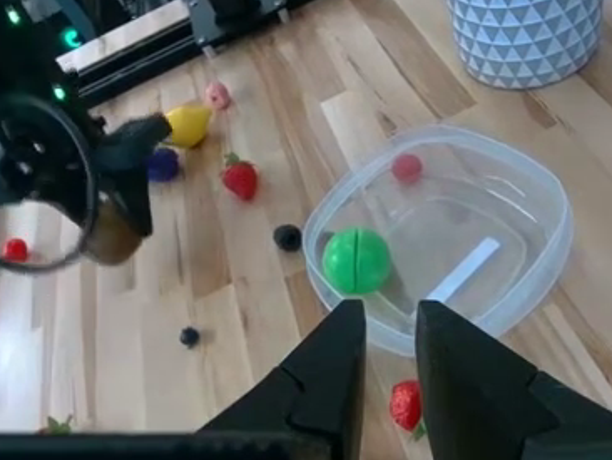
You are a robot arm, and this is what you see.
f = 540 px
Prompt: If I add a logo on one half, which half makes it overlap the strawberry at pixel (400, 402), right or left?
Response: right

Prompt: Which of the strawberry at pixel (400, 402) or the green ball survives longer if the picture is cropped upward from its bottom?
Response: the green ball

